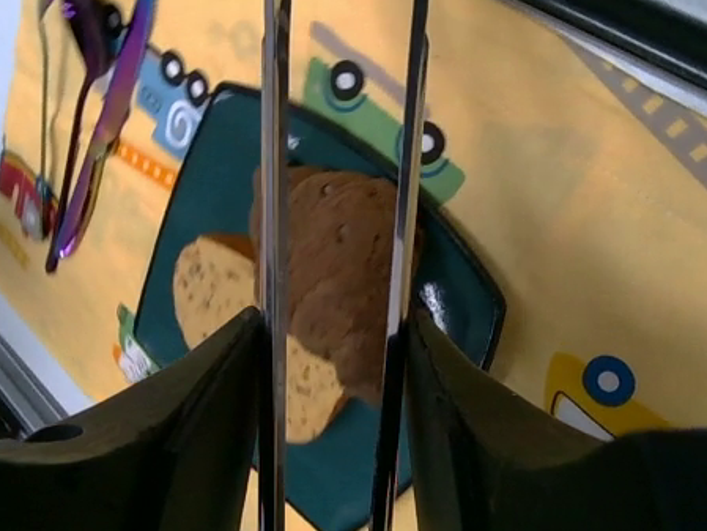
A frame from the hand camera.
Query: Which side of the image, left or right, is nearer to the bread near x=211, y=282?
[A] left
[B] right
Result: [A]
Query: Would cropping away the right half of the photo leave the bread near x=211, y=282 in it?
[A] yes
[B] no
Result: [A]
